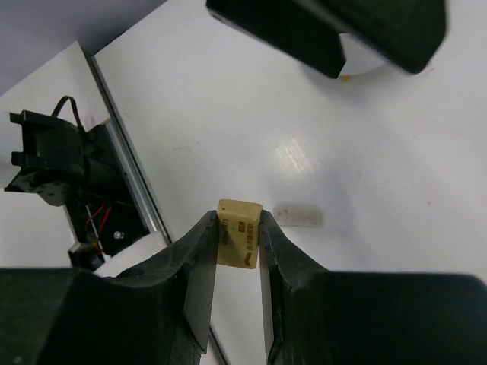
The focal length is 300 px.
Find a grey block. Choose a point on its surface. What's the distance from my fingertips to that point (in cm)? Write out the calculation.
Where the fingertips would meet: at (238, 218), depth ≈ 14.9 cm
Grey block: at (297, 217), depth ≈ 34.5 cm
Ahead = object depth - fingertip depth = 34.5 - 14.9 = 19.6 cm
Right of the fingertips ≈ 6.1 cm
Down from the fingertips ≈ 2.3 cm
Total distance = sqrt(ahead^2 + right^2 + down^2) = sqrt(19.6^2 + 6.1^2 + 2.3^2) = 20.7 cm
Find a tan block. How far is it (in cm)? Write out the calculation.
Location: (240, 236)
Opposite edges: (233, 266), (240, 200)
Size in pixels = sqrt((240 - 233)^2 + (266 - 200)^2) = 66 px
Actual size ≈ 3.2 cm
Depth = focal length * actual size / size in pixels = 300 * 3.2 / 66 = 14.5 cm
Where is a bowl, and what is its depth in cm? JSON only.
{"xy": [364, 61], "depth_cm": 33.6}
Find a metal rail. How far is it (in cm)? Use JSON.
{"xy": [125, 170], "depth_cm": 43.3}
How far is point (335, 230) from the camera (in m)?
0.339
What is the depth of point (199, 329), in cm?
9.6
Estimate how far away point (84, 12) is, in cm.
50.4
